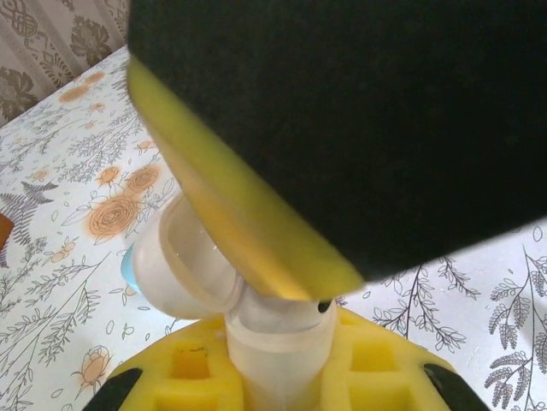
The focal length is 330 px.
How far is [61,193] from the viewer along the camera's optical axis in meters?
0.298

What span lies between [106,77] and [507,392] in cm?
52.3

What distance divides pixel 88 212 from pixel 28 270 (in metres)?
0.058

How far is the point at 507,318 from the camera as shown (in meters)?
0.163

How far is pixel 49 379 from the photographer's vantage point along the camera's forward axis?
0.185m

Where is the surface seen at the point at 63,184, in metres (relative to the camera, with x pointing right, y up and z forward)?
(-0.197, 0.020, 0.306)

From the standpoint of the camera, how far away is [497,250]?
0.616 ft

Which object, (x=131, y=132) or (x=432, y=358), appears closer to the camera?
(x=432, y=358)

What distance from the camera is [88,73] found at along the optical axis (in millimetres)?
477

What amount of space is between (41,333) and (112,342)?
2.04 inches

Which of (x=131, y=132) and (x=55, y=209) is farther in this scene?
(x=131, y=132)

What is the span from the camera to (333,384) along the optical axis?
54mm

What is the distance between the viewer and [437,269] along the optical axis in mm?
187

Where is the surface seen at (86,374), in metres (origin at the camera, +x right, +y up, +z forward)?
(-0.106, -0.094, 0.183)

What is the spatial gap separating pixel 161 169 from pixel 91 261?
97 mm

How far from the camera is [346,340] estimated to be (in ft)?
0.220

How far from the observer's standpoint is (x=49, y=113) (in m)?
0.411

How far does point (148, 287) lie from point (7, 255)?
27.8cm

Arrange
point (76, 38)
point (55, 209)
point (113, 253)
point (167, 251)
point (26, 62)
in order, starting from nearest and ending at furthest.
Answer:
point (167, 251) < point (113, 253) < point (55, 209) < point (26, 62) < point (76, 38)

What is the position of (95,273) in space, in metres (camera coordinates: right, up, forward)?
(-0.126, -0.047, 0.230)

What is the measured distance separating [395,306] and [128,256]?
156mm

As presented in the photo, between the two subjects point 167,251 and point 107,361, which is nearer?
point 167,251

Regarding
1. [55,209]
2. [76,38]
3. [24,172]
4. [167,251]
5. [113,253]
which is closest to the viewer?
[167,251]
